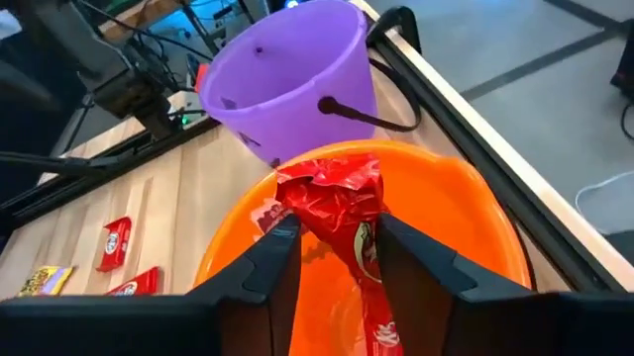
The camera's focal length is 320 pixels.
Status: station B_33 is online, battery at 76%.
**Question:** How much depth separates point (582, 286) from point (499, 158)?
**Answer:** 7.2 cm

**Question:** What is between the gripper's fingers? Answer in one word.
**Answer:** Wrapper

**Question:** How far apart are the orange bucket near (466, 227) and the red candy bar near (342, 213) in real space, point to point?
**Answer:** 9.2 cm

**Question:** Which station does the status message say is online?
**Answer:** The station that is online is B_33.

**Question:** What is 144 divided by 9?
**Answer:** It's 16

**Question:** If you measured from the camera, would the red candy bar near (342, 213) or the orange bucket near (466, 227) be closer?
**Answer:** The red candy bar

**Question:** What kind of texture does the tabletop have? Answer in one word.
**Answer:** Woodgrain

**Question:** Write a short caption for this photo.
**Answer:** Sorting sweets into colourful buckets

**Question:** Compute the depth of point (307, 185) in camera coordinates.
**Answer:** 10.9 cm

